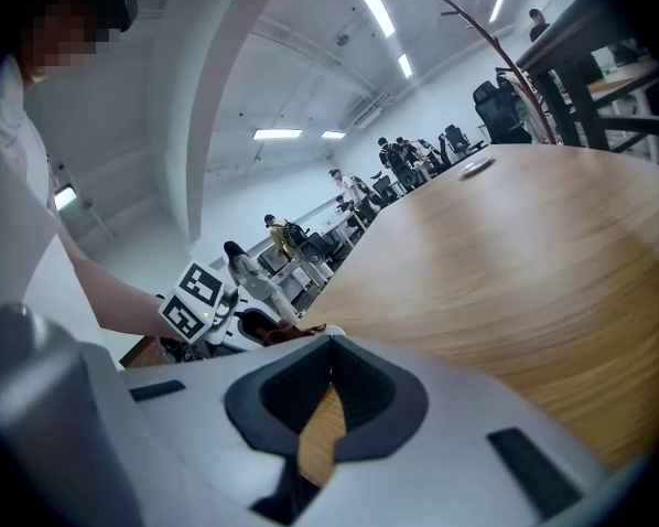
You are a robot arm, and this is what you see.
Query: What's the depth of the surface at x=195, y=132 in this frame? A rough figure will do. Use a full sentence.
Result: The surface at x=195, y=132 sits 86 centimetres from the camera.
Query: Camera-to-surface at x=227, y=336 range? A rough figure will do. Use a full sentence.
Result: The range from the camera to the surface at x=227, y=336 is 20 centimetres.
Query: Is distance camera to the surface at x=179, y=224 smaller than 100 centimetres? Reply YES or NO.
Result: NO.
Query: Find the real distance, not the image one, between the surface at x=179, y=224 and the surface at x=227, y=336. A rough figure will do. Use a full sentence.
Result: The Euclidean distance from the surface at x=179, y=224 to the surface at x=227, y=336 measures 302 centimetres.
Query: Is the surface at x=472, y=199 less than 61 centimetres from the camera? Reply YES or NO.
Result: YES.
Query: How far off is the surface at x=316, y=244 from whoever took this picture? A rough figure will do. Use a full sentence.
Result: In camera coordinates, the surface at x=316, y=244 has a depth of 367 centimetres.
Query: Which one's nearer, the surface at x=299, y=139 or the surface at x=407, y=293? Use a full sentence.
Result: Comparing how far the surface at x=299, y=139 and the surface at x=407, y=293 are from the camera, the nearer is the surface at x=407, y=293.
